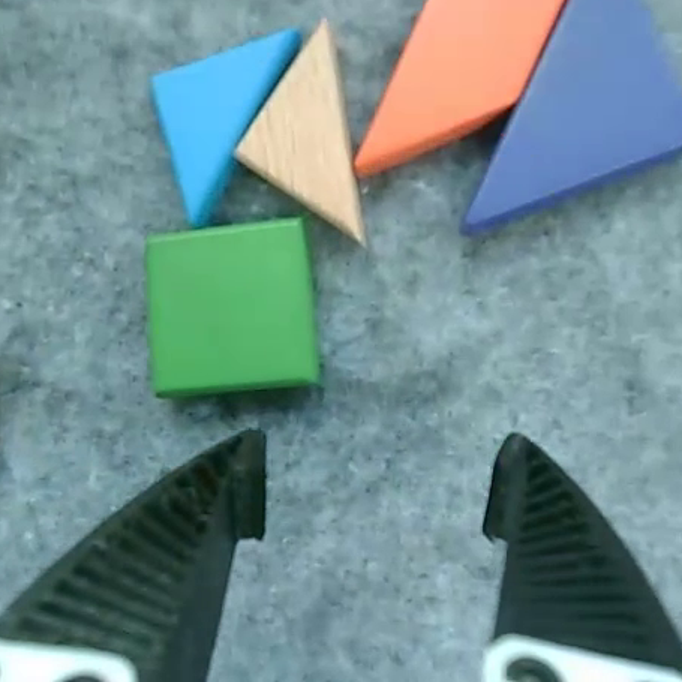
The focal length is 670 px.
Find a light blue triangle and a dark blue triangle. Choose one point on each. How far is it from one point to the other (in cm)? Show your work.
Light blue triangle: at (209, 113), depth: about 14.3 cm
Dark blue triangle: at (591, 105), depth: about 12.8 cm
Gap in the image plane: about 7.4 cm
Depth gap = 14.3 - 12.8 = 1.5 cm
Straight-line distance = sqrt(gap in the image plane^2 + depth gap^2) = sqrt(7.4^2 + 1.5^2) = 7.6 cm
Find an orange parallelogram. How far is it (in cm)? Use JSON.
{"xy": [471, 60], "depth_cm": 13.3}
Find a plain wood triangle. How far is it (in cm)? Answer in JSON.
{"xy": [306, 134], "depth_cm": 13.8}
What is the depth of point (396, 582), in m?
0.140
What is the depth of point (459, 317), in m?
0.140
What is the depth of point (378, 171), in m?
0.142
